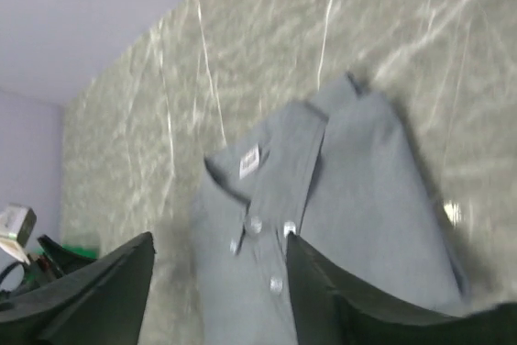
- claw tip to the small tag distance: 241mm
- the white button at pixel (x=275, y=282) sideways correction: 49mm right
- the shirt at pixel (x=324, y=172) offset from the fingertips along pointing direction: 151mm
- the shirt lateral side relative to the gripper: Right
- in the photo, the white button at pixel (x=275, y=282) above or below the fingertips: Below
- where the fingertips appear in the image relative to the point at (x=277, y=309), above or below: Above
